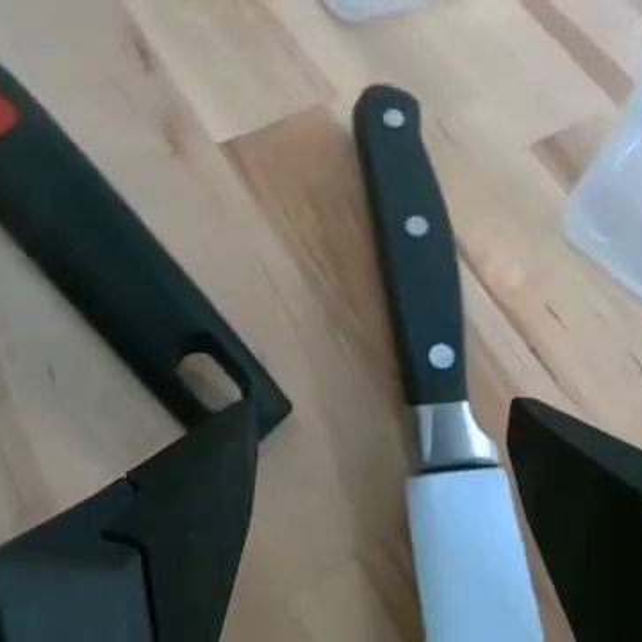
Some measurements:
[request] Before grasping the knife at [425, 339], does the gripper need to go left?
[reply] no
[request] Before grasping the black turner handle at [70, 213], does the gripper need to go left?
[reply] yes
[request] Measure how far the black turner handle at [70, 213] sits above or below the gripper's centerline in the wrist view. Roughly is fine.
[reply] up by 32 mm
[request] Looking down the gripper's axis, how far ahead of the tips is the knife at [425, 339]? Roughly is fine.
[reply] 38 mm
